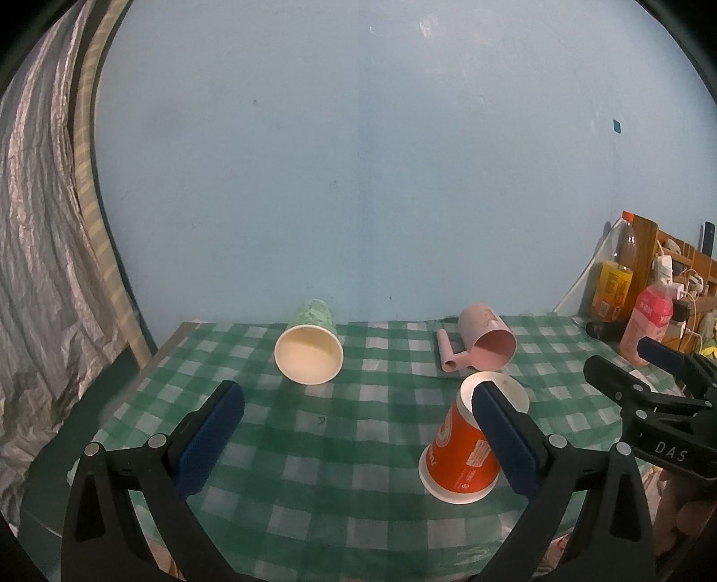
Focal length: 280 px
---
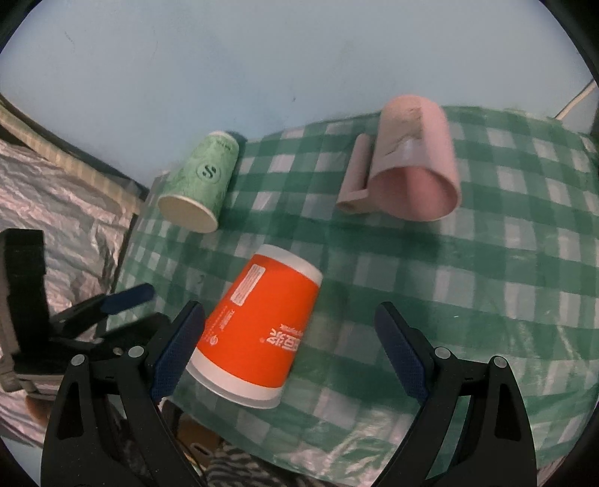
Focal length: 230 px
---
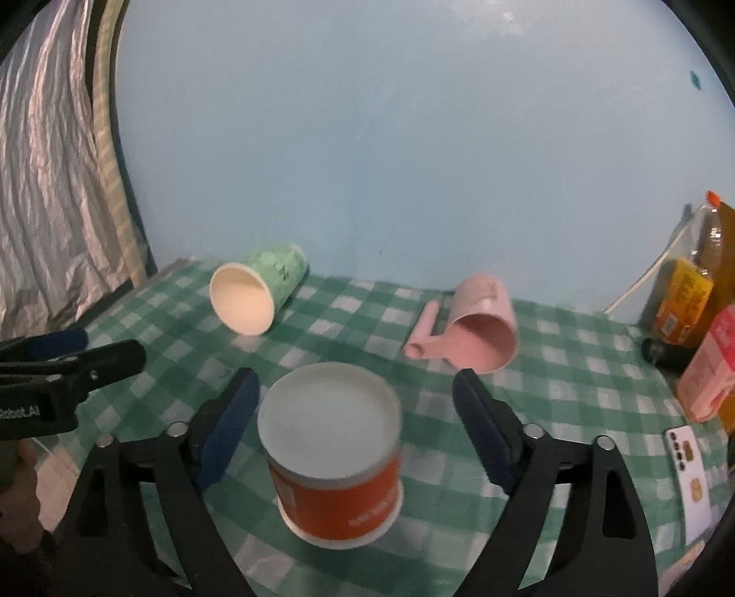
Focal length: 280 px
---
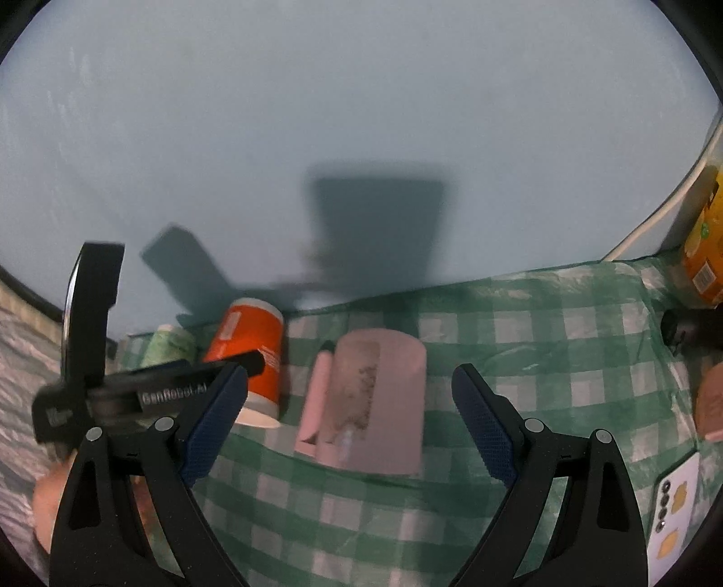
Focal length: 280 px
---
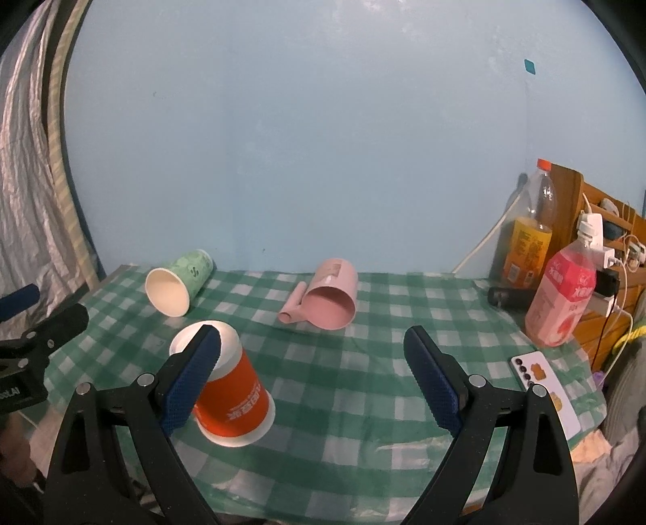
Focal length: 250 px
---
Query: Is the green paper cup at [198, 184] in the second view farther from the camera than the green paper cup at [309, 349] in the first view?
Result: No.
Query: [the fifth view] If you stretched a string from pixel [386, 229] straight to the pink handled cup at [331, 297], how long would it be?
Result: 0.158 meters.
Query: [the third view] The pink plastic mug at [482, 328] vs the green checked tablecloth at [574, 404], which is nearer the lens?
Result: The green checked tablecloth.
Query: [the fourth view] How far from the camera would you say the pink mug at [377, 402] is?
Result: 0.158 meters.
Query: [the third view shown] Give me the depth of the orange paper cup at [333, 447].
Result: 0.094 meters.
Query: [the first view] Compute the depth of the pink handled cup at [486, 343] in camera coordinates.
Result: 0.405 meters.
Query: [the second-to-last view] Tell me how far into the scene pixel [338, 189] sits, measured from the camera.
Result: 0.164 meters.
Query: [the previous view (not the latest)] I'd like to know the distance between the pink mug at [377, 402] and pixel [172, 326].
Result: 0.273 meters.
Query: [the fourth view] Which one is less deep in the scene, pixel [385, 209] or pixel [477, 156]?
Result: Pixel [477, 156].
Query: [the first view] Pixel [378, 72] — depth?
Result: 0.311 meters.
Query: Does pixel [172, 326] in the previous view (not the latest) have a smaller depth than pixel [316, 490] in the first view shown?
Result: No.
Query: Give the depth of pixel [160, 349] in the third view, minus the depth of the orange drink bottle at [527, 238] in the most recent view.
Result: -0.046 meters.
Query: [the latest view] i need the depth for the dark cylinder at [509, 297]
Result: 0.341 meters.
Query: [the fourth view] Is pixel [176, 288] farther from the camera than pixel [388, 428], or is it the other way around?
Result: Pixel [176, 288].
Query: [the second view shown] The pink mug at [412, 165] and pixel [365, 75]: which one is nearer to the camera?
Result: The pink mug at [412, 165].
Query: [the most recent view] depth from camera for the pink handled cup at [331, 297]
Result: 0.396 meters.
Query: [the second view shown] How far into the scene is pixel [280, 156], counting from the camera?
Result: 0.294 meters.
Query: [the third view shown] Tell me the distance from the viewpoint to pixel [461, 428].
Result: 0.211 meters.
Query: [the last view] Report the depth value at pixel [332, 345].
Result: 0.317 meters.
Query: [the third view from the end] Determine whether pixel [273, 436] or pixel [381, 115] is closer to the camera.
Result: Pixel [273, 436].
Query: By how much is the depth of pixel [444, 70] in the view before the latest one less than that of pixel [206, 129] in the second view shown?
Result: 0.241 meters.
